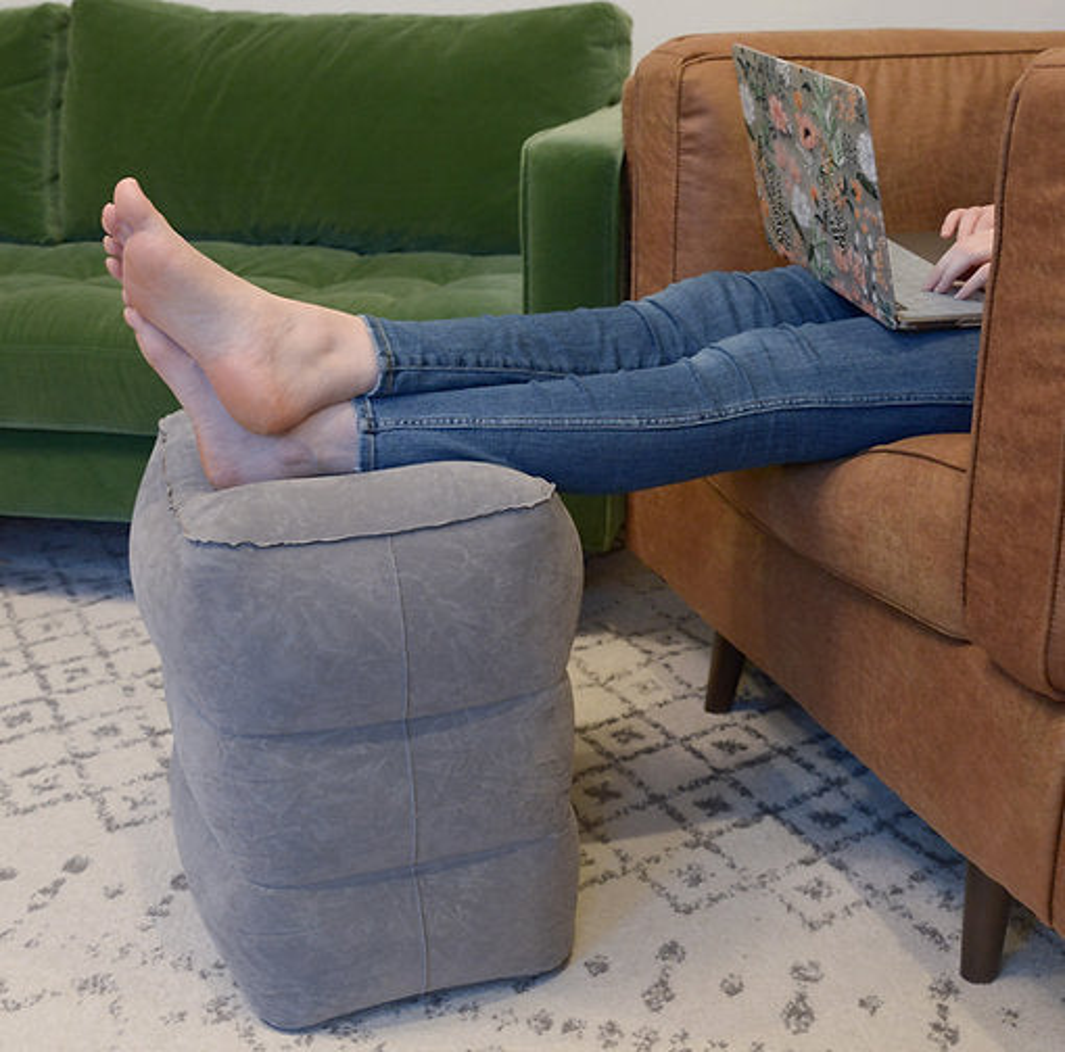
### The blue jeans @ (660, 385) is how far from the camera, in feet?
5.9

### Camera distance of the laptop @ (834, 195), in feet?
6.0

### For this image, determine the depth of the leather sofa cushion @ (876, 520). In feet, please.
5.8

